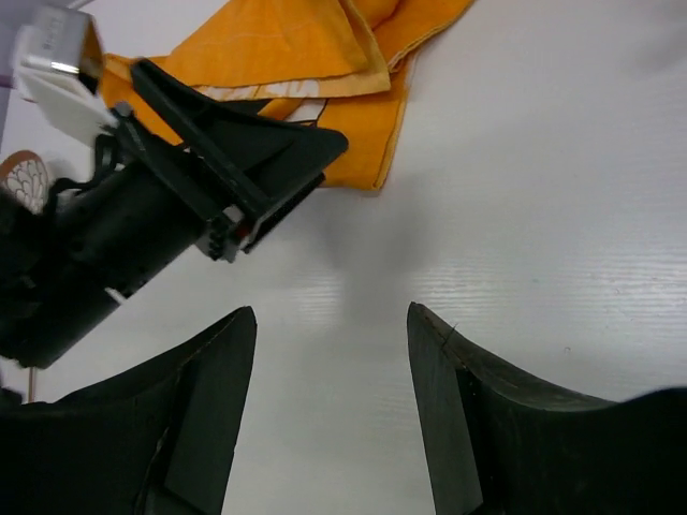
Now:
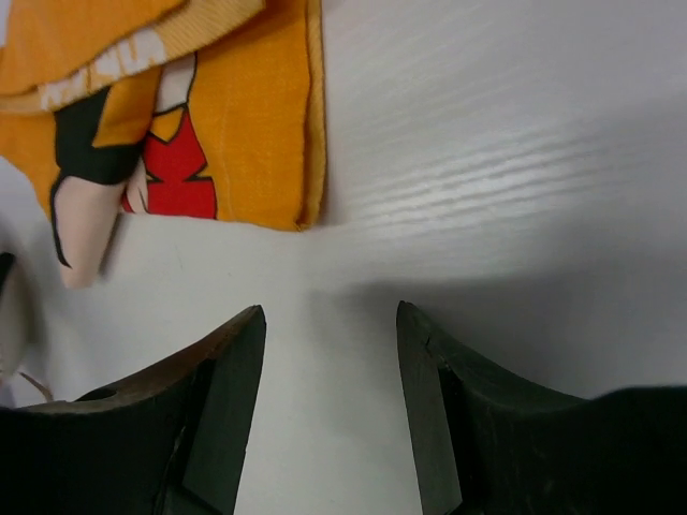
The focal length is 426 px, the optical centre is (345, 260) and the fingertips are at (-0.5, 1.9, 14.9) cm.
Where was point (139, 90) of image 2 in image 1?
[286, 106]
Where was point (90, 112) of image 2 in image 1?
[248, 108]
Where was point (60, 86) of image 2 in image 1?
[222, 90]
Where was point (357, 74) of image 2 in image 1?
[418, 130]
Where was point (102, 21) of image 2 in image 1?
[285, 69]
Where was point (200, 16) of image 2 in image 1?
[348, 84]
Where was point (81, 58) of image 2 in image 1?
[256, 81]
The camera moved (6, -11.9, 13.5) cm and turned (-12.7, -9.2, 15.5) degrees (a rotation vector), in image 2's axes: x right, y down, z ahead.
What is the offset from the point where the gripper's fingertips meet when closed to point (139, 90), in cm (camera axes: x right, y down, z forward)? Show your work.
Same point in image 1: (286, 106)
Lens distortion: small
With the camera's turn undone = (286, 106) rotated by (12.7, 9.2, -15.5) degrees = (296, 8)
Shift in x = 296 - 139 = 157 px
Pixels from centre = 296 - 345 = -49 px
Depth = (focal length × move right - pixels from centre × move ahead) / shift = (426 × 6 - (-49) × 13.5) / 157 = (2556 - (-661.5)) / 157 = 3217.5 / 157 = 20.5 cm
Right of the camera ≈ -10.1 cm
Down from the camera ≈ -8.3 cm
From the fingertips = (right, down, depth) - fingertips = (-10.1, -8.3, 20.5) - (-0.5, 1.9, 14.9) = (-9.6, -10.2, 5.6) cm
Is that point where the fingertips would close? no
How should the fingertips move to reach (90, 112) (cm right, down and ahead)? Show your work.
Same point in image 1: (248, 108)
Lens distortion: small
With the camera's turn undone = (248, 108) rotated by (12.7, 9.2, -15.5) degrees = (259, 25)
Shift in x = 259 - 90 = 169 px
Pixels from centre = 259 - 345 = -86 px
Depth = (focal length × move right - pixels from centre × move ahead) / shift = (426 × 6 - (-86) × 13.5) / 169 = (2556 - (-1161)) / 169 = 3717 / 169 = 22.0 cm
Right of the camera ≈ -13.4 cm
Down from the camera ≈ -7.8 cm
From the fingertips = (right, down, depth) - fingertips = (-13.4, -7.8, 22.0) - (-0.5, 1.9, 14.9) = (-12.9, -9.7, 7.1) cm
Is that point where the fingertips would close? no
